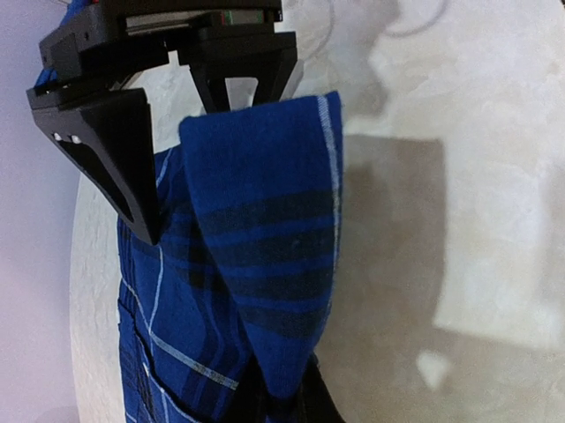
Point x=71, y=159 from point x=86, y=309, distance?
A. 162 millimetres B. 415 millimetres C. 259 millimetres D. 101 millimetres
B
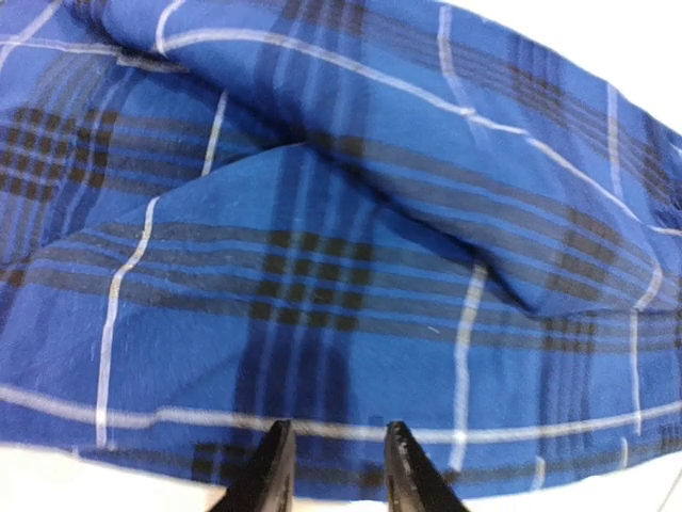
Point x=265, y=259 from point x=504, y=123, distance?
A. 213 millimetres B. 119 millimetres C. 384 millimetres D. 66 millimetres
B
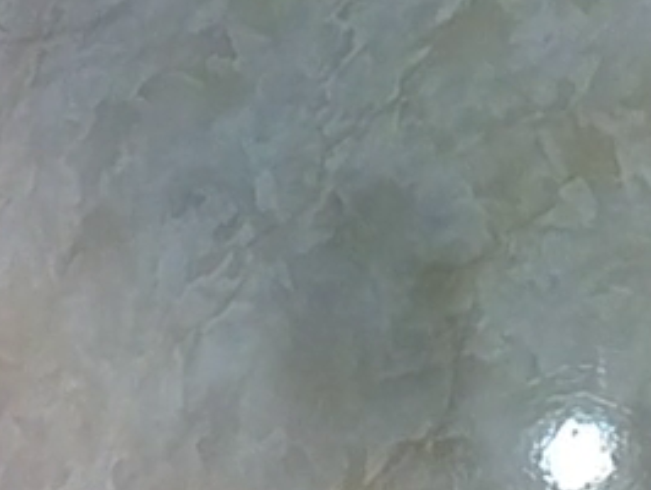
Point x=314, y=126 from point x=566, y=84, distance?
A. 131 millimetres B. 43 millimetres C. 230 millimetres D. 75 millimetres
D
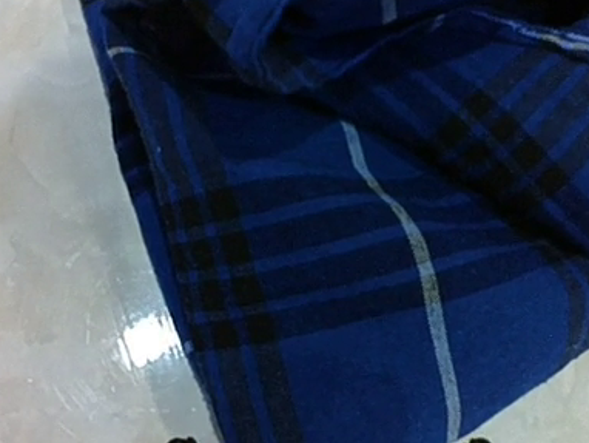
Point x=2, y=96 from point x=562, y=287, distance?
A. 253 millimetres B. 178 millimetres
B
